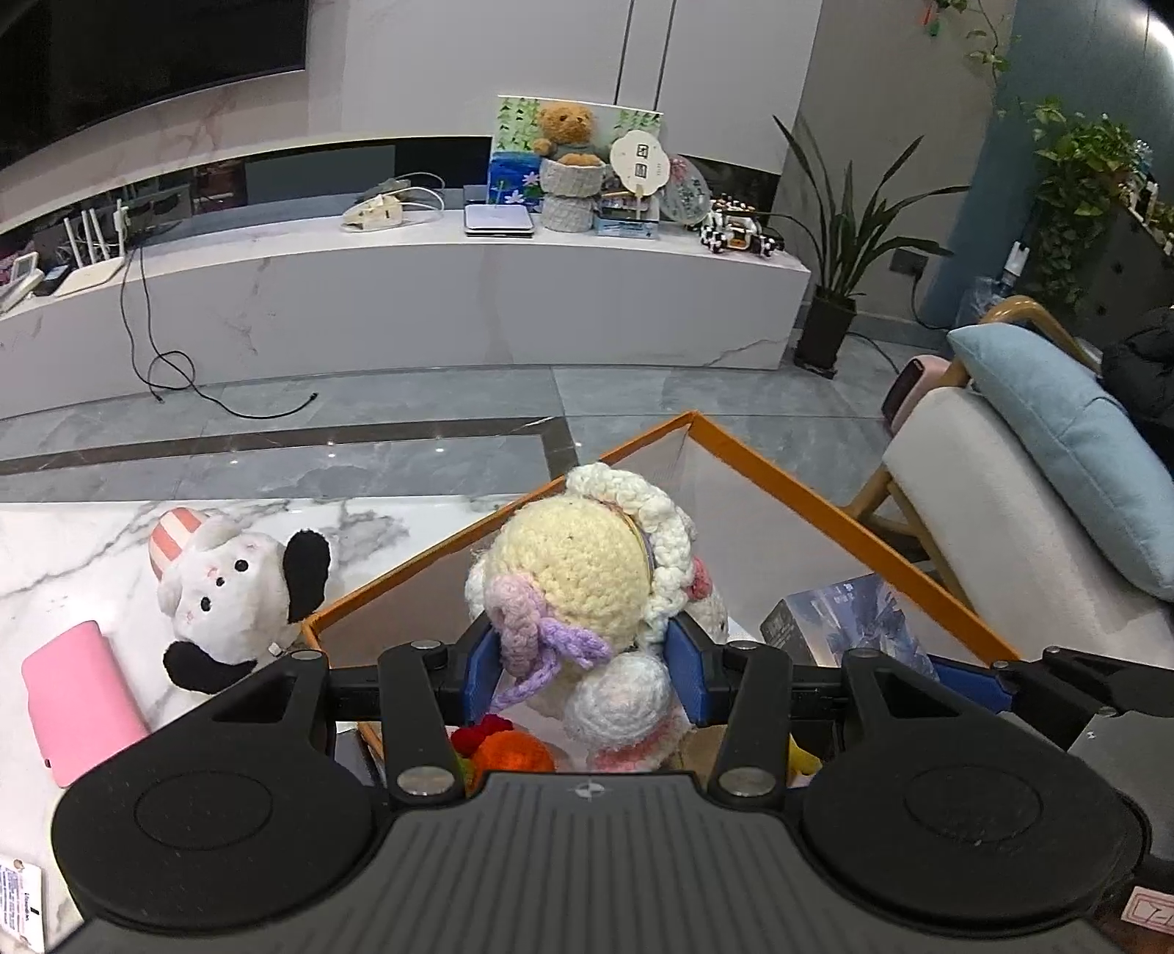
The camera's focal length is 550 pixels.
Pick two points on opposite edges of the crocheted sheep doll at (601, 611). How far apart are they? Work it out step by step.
Actual size ≈ 6.9 cm
Edges: (541, 712), (669, 498)
Apparent size = √((669 − 541)² + (712 − 498)²) = 249 px
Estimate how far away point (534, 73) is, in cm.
97.3
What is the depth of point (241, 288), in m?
0.928
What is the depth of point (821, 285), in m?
1.366
